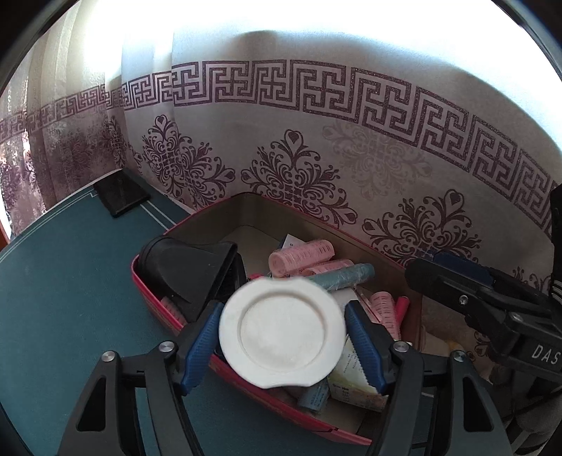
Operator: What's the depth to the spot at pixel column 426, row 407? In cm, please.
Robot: The spot at pixel column 426, row 407 sits about 14.0 centimetres away.
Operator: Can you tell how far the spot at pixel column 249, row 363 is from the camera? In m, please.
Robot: It's roughly 0.084 metres from the lens.
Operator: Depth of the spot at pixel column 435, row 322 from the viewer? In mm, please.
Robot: The depth is 221 millimetres.
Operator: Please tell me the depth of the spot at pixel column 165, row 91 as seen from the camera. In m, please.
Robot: The spot at pixel column 165, row 91 sits about 0.213 metres away.
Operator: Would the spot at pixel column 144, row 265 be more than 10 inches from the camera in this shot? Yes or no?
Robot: No
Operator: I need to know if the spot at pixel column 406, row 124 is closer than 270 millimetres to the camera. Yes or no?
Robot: Yes
